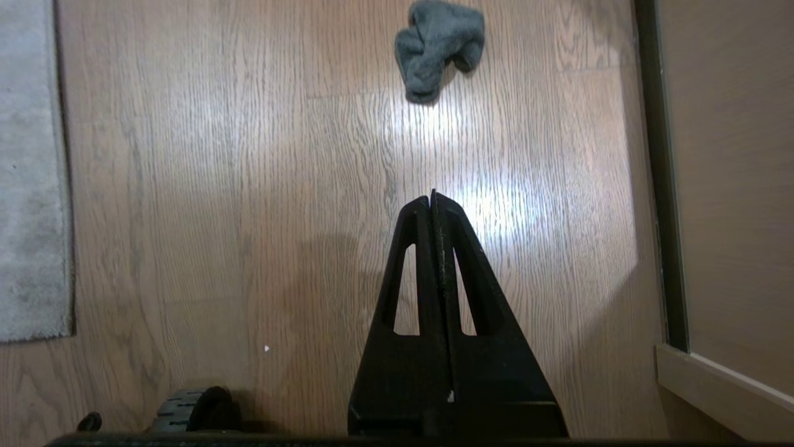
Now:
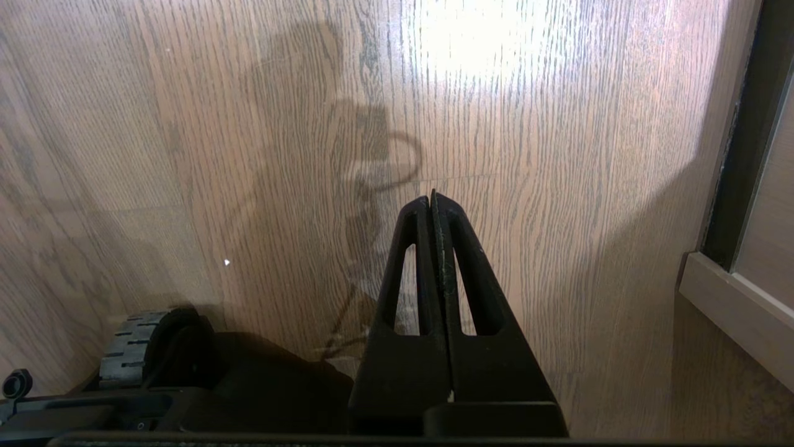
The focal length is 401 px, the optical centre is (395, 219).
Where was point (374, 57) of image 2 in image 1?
[394, 191]
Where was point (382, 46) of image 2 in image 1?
[399, 185]
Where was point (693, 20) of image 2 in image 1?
[608, 168]
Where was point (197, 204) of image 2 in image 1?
[253, 296]
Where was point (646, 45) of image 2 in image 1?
[579, 183]
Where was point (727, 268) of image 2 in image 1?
[685, 350]
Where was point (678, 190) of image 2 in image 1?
[632, 289]
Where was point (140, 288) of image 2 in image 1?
[189, 371]
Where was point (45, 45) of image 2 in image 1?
[177, 183]
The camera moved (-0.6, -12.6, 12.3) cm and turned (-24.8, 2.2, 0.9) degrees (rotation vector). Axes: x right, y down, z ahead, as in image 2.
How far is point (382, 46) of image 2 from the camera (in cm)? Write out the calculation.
Match in image 1: (399, 185)
Lens distortion: small
Corrected for the turn = (399, 185) rotated by (24.8, -2.2, -0.9) degrees = (381, -9)
Parallax in y = -9 − 46 = -55 px
Pixels from centre = -9 − 219 = -228 px
Depth = (focal length × move down − pixels from centre × move ahead) ÷ parallax = (401 × (-12.6) − (-228) × 12.3) ÷ (-55) = (-5052.6 − (-2804.4)) ÷ (-55) = -2248.2 ÷ (-55) = 40.9 cm
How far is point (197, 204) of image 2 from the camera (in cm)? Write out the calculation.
Match in image 1: (253, 296)
Lens distortion: small
Corrected for the turn = (253, 296) rotated by (24.8, -2.2, -0.9) degrees = (233, 122)
Parallax in y = 122 − 204 = -82 px
Pixels from centre = 122 − 219 = -97 px
Depth = (focal length × move down − pixels from centre × move ahead) ÷ parallax = (401 × (-12.6) − (-97) × 12.3) ÷ (-82) = (-5052.6 − (-1193.1)) ÷ (-82) = -3859.5 ÷ (-82) = 47.1 cm
